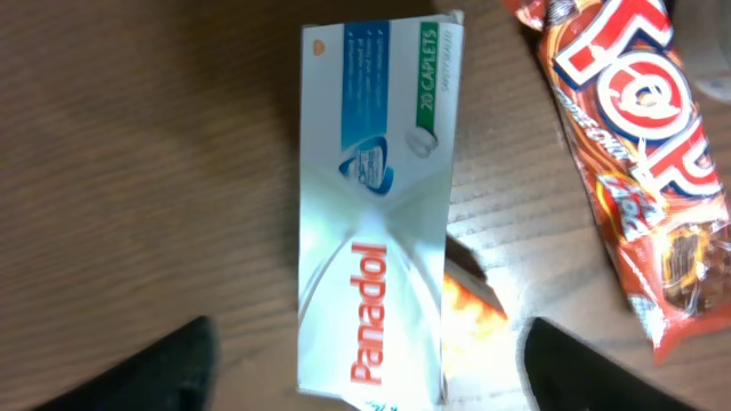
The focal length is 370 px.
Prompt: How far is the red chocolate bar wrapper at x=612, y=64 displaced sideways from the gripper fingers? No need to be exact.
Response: Right 3 inches.

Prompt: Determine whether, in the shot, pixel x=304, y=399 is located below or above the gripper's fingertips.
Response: Below.

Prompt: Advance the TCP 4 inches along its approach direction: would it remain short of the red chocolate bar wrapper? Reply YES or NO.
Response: NO.

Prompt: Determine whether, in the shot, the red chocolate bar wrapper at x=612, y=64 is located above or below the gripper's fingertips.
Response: Above.

